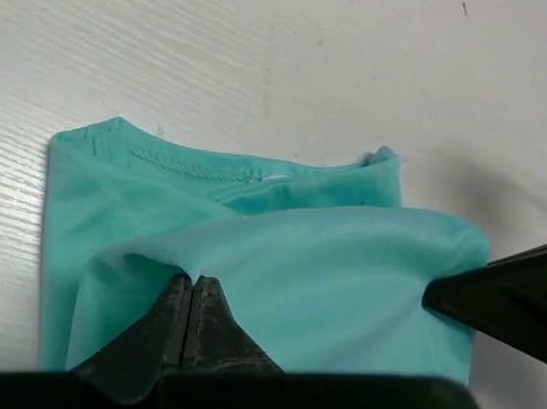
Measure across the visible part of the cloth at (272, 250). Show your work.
Real size ≈ 21.8 cm
Edges: (44, 243), (487, 257)
Apparent size = sqrt((487 - 44)^2 + (257 - 243)^2) = 443 px
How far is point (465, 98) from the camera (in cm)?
35.4
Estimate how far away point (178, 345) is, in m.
0.09
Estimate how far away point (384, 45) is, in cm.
32.6
